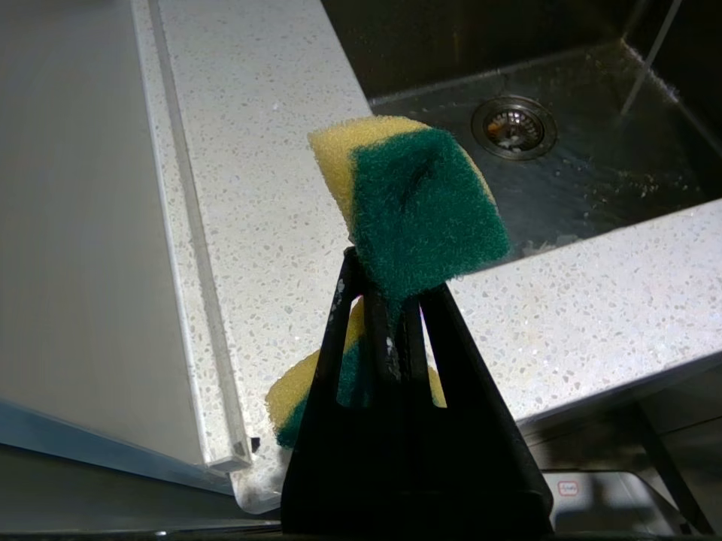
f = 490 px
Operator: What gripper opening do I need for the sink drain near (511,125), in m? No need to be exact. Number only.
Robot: 0.12
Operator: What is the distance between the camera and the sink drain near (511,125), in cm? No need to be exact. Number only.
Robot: 70
